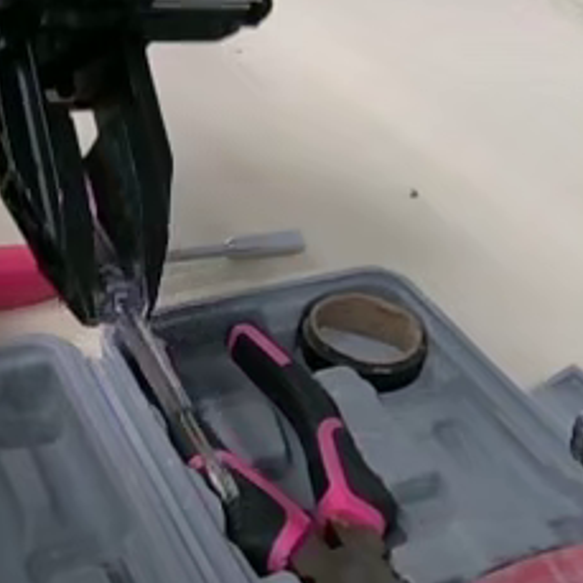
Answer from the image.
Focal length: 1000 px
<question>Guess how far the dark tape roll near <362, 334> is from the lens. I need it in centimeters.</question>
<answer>34.3 cm</answer>
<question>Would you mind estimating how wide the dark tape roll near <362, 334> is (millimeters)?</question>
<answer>42 mm</answer>
